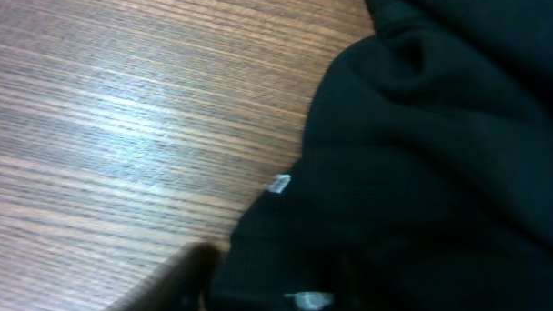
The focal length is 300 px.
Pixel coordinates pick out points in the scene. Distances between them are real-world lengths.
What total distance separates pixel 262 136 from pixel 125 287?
71mm

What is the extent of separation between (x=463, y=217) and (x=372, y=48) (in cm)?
6.9

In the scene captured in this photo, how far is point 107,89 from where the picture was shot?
106mm

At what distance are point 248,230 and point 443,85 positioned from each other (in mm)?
87

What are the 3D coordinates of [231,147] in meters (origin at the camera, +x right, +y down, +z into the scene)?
(-0.016, -0.003, 0.108)

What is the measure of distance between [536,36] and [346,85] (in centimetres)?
7.3

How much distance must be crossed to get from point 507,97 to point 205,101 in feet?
0.365

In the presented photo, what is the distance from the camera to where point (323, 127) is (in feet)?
0.347

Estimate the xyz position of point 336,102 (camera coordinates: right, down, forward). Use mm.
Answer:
(21, -19, 106)

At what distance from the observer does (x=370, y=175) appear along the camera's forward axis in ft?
0.337

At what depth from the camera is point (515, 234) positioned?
0.105 metres

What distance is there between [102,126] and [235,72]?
0.052 m

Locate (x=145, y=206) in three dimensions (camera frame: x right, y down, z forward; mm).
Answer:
(-46, 18, 104)

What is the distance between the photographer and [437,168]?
0.105 m

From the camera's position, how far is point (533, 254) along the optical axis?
105 millimetres

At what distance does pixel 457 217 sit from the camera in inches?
4.11

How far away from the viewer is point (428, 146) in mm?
105

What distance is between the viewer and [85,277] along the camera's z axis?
0.329 feet
